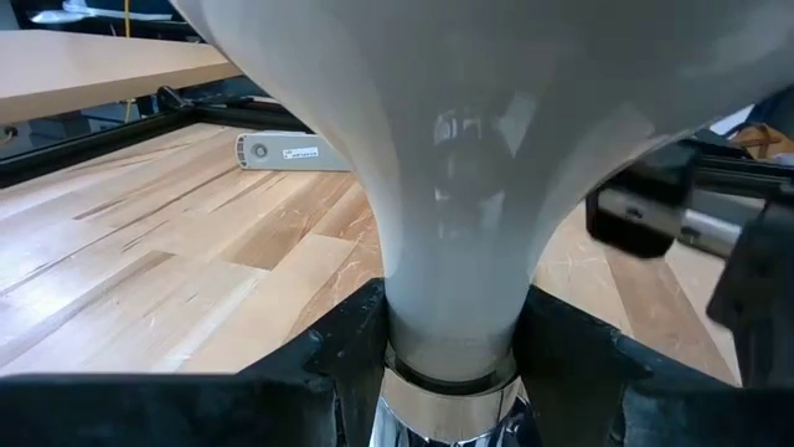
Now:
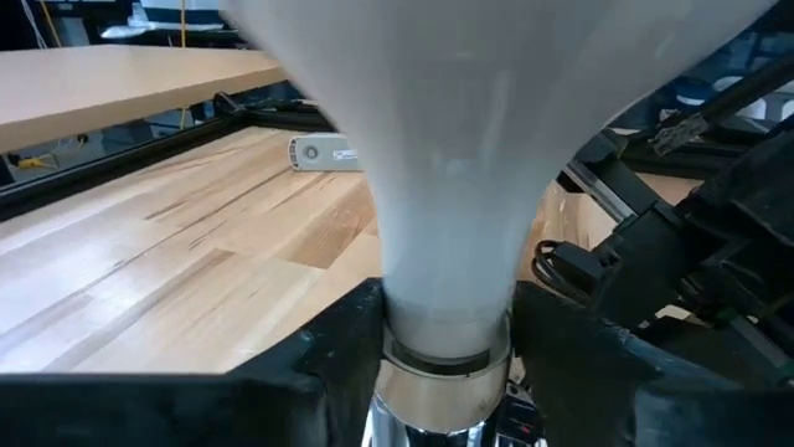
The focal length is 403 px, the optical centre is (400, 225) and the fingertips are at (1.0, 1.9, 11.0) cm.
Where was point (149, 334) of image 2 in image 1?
[74, 341]
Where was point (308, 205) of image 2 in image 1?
[254, 205]
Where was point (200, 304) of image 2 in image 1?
[133, 309]
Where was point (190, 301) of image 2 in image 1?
[121, 305]
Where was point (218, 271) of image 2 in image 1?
[155, 273]
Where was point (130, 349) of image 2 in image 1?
[52, 358]
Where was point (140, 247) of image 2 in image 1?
[67, 249]
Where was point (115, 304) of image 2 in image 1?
[35, 311]
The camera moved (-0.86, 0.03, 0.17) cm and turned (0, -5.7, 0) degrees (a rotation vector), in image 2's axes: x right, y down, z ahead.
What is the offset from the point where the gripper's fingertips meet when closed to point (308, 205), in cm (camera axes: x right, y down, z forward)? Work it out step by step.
Match in image 1: (254, 205)
Lens distortion: small
Without the rotation = (254, 205) rotated by (0, 5.7, 0) degrees = (298, 206)
Disparity in x = 298 - 308 = -10 px
Pixels from centre = 298 - 400 = -102 px
Depth = (focal length · move right - pixels from centre · move ahead) / disparity = (403 · (-0.86) - (-102) · 0.17) / (-10) = (-346.58 - (-17.34)) / (-10) = -329.24 / (-10) = 32.9 cm
Right of the camera = (x - centre x) · depth / focal length = (308 - 400) · 32.9 / 403 = -7.5 cm
Down from the camera = (y - centre y) · depth / focal length = (205 - 225) · 32.9 / 403 = -1.6 cm
Offset = (right, down, depth) - fingertips = (-7.5, -1.6, 32.9) - (1.0, 1.9, 11.0) = (-8.5, -3.5, 21.9) cm
Is that point where the fingertips would close? no
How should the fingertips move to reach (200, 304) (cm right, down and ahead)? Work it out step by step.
Match in image 1: (133, 309)
Lens distortion: small
Without the rotation = (133, 309) rotated by (0, 5.7, 0) degrees = (187, 304)
Disparity in x = 187 - 200 = -13 px
Pixels from centre = 187 - 400 = -213 px
Depth = (focal length · move right - pixels from centre · move ahead) / disparity = (403 · (-0.86) - (-213) · 0.17) / (-13) = (-346.58 - (-36.21)) / (-13) = -310.37 / (-13) = 23.9 cm
Right of the camera = (x - centre x) · depth / focal length = (200 - 400) · 23.9 / 403 = -11.9 cm
Down from the camera = (y - centre y) · depth / focal length = (304 - 225) · 23.9 / 403 = 4.7 cm
Offset = (right, down, depth) - fingertips = (-11.9, 4.7, 23.9) - (1.0, 1.9, 11.0) = (-12.9, 2.8, 12.9) cm
Is that point where the fingertips would close? no
